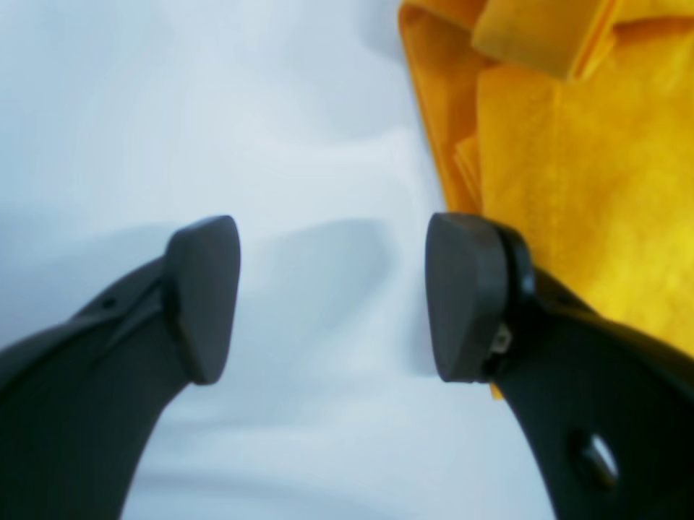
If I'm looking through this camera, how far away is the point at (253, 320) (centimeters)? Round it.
19 cm
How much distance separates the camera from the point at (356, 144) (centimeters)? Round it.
15 cm
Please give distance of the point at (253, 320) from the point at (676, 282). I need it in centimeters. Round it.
16 cm
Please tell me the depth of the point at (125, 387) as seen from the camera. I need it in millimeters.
73 mm
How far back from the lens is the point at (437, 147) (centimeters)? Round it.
14 cm
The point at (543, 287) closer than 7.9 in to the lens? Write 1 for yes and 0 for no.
1
